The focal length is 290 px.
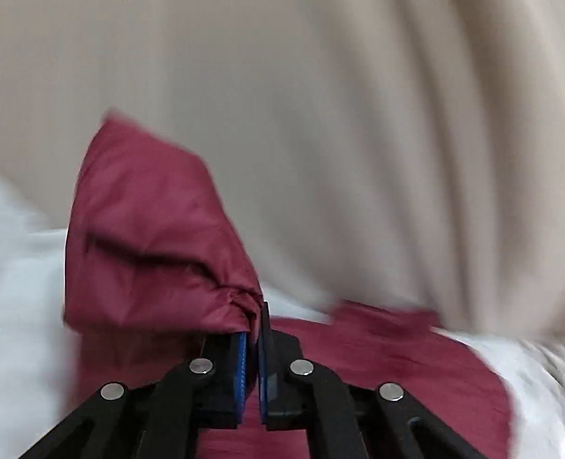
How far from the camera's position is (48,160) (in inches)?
10.42

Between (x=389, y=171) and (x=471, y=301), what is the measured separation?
27.1 cm

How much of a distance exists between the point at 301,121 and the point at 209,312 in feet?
0.696

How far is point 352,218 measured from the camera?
0.987 ft

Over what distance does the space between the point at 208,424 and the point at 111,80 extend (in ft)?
1.013

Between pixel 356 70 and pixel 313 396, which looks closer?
pixel 313 396

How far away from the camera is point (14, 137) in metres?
0.238

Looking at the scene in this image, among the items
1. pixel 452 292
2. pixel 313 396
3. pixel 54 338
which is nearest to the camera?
pixel 313 396

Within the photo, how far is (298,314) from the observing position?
1.303 ft

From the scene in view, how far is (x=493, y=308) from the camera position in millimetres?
388

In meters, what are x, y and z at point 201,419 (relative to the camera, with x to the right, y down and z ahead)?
(-0.020, 0.049, 0.061)

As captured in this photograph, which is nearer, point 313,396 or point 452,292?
point 313,396

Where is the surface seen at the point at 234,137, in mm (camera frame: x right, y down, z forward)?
(-44, -89, 267)

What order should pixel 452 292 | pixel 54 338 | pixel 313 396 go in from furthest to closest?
1. pixel 452 292
2. pixel 54 338
3. pixel 313 396

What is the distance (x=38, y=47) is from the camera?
7.41 inches

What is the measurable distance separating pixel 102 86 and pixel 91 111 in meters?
0.032

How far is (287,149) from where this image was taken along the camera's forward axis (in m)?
0.269

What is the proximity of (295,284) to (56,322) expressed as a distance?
297mm

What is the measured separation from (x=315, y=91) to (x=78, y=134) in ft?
0.857

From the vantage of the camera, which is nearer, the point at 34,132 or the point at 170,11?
the point at 170,11

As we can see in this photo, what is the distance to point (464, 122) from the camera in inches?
9.18

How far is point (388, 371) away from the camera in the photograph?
364 millimetres

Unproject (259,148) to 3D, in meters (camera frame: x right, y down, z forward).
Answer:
(-0.021, -0.078, 0.272)
